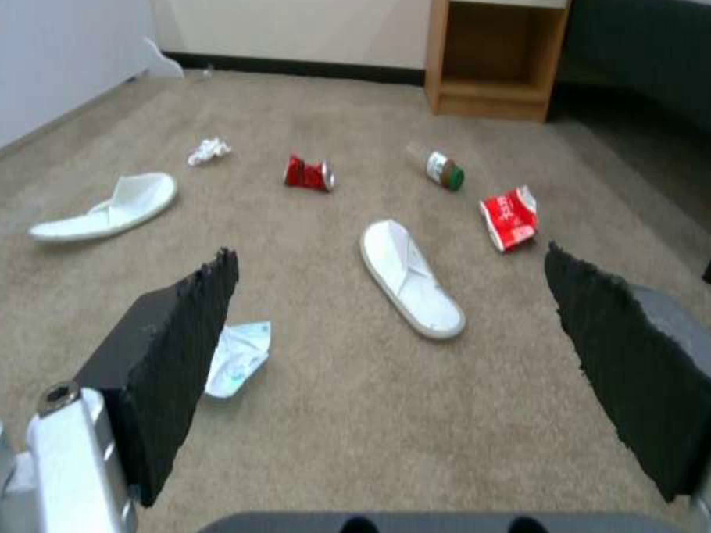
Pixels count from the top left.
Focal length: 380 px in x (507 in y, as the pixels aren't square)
Operator: how far is pixel (49, 140) from pixel (230, 5) in real life
[1] 0.526 m
[2] 0.357 m
[3] 0.777 m
[4] 1.146 m
Robot: [3] 0.777 m
Operator: What distance is there between pixel (13, 199) and pixel (663, 53)?
[1] 0.862 m
[2] 1.426 m
Robot: [2] 1.426 m
Operator: please estimate depth for pixel (663, 53)
[1] 0.830 m
[2] 0.493 m
Robot: [1] 0.830 m
Operator: Pixel (532, 159) or pixel (230, 5): which one is nearer the camera?
[1] pixel (230, 5)
[2] pixel (532, 159)
Robot: [2] pixel (532, 159)
Operator: Range to pixel (13, 199)?
[1] 0.226 m
[2] 0.346 m
[3] 0.812 m
[4] 0.530 m
Robot: [3] 0.812 m
Operator: Let me know the depth of pixel (259, 90).
[1] 2.353 m
[2] 0.877 m
[3] 1.436 m
Robot: [3] 1.436 m
